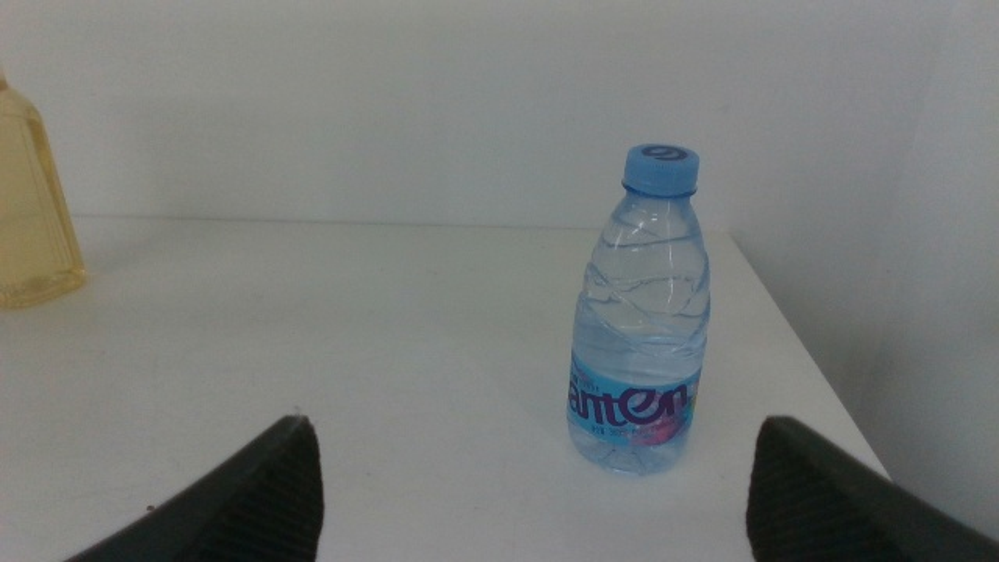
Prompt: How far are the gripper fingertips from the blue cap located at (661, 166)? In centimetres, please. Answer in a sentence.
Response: Measured from the fingertips, the blue cap located at (661, 166) is 21.1 cm away.

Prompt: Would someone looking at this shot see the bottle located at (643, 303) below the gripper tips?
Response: No.

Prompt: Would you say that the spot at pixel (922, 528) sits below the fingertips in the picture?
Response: Yes.

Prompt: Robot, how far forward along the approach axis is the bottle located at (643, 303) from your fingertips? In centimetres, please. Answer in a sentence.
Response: Counting only the direction the gripper points, the bottle located at (643, 303) is ahead of the jaw tips by 20.3 cm.

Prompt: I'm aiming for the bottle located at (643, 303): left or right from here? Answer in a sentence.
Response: Aligning the TCP with the bottle located at (643, 303) requires a shift to the right.

